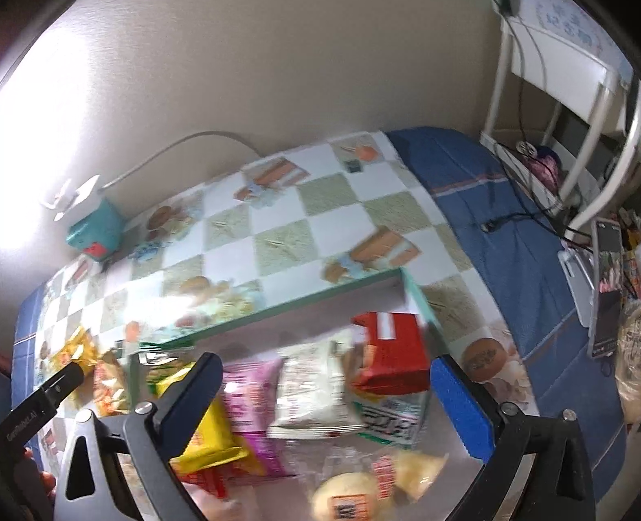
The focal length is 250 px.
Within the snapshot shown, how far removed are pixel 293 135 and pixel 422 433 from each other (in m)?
0.413

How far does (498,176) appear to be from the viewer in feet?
1.016

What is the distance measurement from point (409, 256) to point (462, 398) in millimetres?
192

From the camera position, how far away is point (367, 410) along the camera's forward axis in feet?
0.500

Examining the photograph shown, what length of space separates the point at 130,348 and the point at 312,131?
15.76 inches

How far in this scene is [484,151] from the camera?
35.2 cm

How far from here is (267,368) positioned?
7.05 inches

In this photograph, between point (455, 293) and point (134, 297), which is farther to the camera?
point (134, 297)

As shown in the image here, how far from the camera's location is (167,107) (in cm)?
25.3

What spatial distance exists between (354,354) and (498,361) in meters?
0.145

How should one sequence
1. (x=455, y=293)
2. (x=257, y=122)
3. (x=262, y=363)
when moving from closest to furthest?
(x=262, y=363), (x=455, y=293), (x=257, y=122)

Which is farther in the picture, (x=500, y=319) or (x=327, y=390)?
(x=500, y=319)

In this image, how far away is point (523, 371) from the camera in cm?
16.5

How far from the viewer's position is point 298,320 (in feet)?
0.724

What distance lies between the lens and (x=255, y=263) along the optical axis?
0.267 metres

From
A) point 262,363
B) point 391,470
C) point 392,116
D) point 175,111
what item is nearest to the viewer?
point 391,470

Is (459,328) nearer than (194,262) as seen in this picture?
Yes

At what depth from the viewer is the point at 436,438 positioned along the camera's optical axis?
151mm

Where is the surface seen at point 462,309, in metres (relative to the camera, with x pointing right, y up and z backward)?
(0.139, -0.046, -0.212)

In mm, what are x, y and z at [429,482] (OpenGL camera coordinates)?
(74, -148, -106)

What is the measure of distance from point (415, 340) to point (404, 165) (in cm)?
25.8

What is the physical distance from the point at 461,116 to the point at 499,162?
136 millimetres

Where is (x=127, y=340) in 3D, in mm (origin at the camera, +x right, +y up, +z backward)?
(-244, -94, -233)
